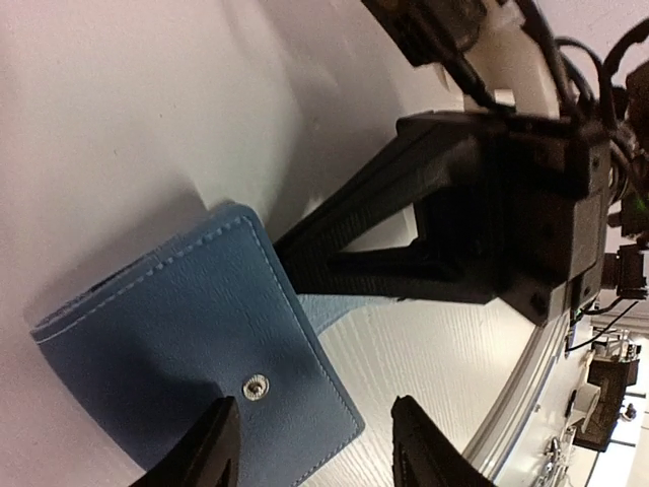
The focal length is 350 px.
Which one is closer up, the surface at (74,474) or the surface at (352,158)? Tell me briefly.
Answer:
The nearer one is the surface at (74,474).
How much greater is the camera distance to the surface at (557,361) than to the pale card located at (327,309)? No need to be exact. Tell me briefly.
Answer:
25 cm.
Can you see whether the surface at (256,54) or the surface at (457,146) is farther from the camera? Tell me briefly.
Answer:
The surface at (256,54) sits farther back.
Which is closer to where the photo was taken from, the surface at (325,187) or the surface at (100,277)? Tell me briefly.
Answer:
Should be the surface at (100,277).
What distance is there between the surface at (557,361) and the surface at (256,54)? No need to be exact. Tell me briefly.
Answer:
That's roughly 53 cm.
